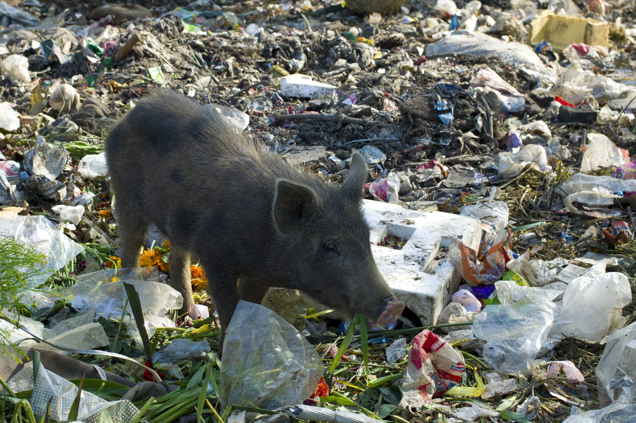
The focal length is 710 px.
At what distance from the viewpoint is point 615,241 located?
4.74 meters

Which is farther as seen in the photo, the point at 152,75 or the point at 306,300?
the point at 152,75

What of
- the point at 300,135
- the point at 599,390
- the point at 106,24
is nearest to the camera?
the point at 599,390

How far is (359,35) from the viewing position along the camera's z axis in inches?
373

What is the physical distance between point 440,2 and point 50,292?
917 cm

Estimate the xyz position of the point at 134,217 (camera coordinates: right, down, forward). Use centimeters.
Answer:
(-112, 3, 425)

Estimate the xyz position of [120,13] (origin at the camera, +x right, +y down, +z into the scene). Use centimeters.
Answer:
(-283, -284, 1018)

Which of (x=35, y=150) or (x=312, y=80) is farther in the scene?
(x=312, y=80)

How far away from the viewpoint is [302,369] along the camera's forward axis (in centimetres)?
317

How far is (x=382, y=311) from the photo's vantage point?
3.28 meters

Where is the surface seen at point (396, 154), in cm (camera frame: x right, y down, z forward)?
(68, -49, 627)

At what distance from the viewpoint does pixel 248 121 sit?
6.34 meters

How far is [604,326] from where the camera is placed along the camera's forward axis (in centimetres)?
376

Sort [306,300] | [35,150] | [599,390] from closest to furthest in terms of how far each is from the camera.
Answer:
[599,390] < [306,300] < [35,150]

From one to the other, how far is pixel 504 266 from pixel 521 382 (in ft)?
3.43

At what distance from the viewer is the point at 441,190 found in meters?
5.67

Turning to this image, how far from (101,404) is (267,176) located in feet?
4.71

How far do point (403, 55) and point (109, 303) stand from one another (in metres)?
5.60

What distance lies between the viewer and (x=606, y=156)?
5.96m

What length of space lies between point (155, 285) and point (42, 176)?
1852 millimetres

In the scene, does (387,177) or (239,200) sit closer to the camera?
(239,200)

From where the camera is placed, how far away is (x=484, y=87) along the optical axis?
23.7 feet

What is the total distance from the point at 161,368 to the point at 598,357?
2.23m
